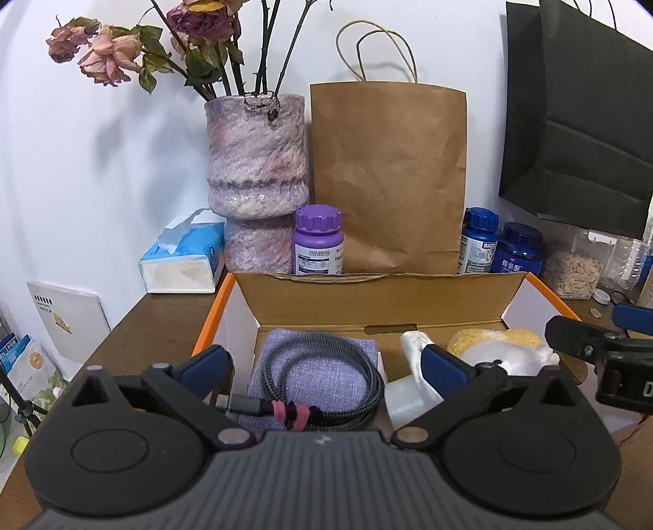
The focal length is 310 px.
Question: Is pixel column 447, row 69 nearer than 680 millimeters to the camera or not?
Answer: yes

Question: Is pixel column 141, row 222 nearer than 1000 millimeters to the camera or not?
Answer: yes

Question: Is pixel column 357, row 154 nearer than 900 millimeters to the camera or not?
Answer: yes

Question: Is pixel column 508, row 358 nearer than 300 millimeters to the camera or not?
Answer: yes

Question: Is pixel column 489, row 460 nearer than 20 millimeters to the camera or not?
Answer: no

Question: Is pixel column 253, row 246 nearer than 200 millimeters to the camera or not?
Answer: no

